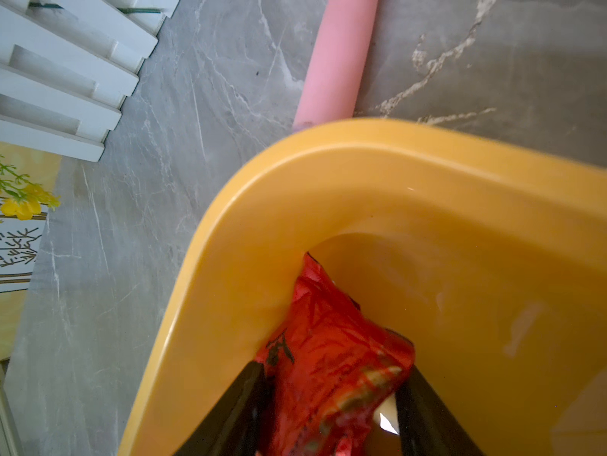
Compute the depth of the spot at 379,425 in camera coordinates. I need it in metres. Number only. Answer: 0.101
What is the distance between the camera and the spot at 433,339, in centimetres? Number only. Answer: 9.4
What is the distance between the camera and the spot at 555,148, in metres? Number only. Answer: 0.081
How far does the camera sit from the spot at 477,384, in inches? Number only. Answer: 3.4
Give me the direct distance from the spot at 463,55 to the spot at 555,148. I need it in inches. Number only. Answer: 1.9
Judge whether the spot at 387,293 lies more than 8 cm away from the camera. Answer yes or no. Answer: Yes
